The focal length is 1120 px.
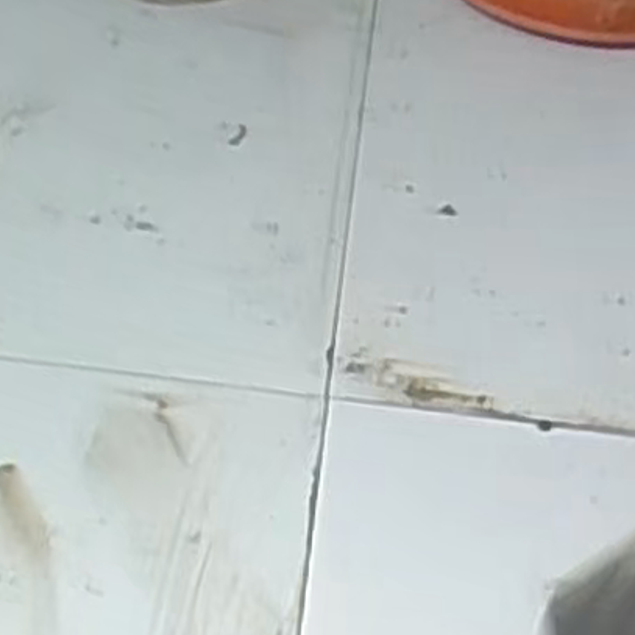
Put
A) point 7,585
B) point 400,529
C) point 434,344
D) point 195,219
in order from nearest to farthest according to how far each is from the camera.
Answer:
point 7,585
point 400,529
point 434,344
point 195,219

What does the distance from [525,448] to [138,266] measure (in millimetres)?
266

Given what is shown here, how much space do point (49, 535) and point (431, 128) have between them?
43.0 centimetres

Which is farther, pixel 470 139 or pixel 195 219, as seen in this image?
pixel 470 139

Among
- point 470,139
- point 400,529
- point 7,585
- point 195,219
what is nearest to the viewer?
point 7,585

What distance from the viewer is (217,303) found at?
69.5 cm

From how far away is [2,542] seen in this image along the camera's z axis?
55.8 centimetres

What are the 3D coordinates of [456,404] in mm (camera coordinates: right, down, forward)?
(80, 50, 646)

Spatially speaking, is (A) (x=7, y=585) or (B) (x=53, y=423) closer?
(A) (x=7, y=585)

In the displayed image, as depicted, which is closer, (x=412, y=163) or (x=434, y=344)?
(x=434, y=344)

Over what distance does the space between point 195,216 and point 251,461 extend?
8.40 inches

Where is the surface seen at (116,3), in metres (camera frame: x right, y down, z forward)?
(-0.168, -0.261, 0.921)

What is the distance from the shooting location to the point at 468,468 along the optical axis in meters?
0.623

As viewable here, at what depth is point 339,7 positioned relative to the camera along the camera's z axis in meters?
0.962

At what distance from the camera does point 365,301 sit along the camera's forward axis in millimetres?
692

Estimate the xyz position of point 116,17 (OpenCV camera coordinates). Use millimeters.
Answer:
(-164, -244, 903)

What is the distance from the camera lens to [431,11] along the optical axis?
969mm

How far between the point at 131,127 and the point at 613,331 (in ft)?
1.196

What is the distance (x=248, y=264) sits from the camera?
0.726 metres

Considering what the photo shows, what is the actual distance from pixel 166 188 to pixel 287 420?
8.48 inches

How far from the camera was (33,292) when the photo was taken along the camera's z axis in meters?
0.680

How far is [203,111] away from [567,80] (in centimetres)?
29.9

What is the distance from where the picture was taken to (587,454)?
2.071 feet
